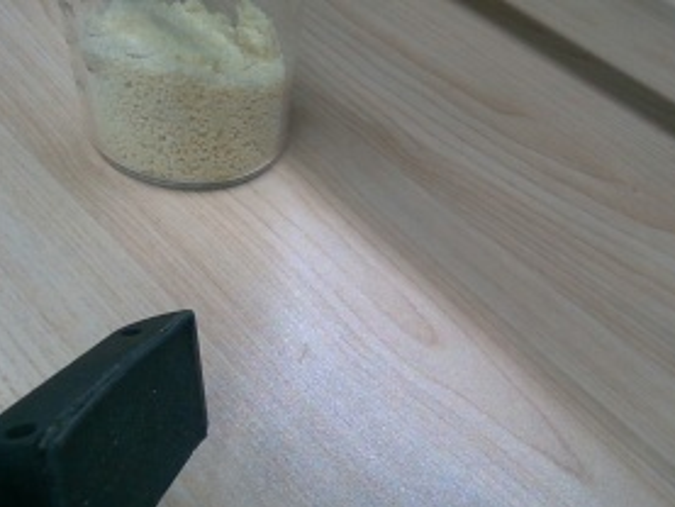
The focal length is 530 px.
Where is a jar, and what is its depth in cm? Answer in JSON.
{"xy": [181, 62], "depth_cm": 12.7}
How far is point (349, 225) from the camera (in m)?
0.161
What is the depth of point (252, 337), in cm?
12.8
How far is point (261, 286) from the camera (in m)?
0.138
